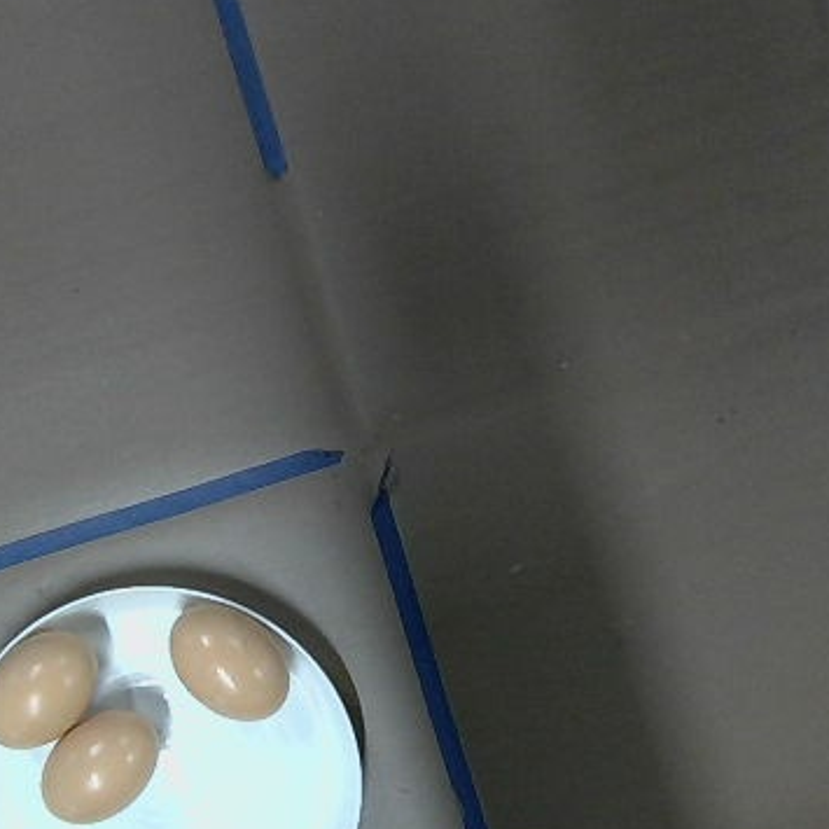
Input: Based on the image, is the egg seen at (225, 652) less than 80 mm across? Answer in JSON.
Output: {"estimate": true}
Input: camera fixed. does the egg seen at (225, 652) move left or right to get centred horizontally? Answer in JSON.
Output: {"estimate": "right"}
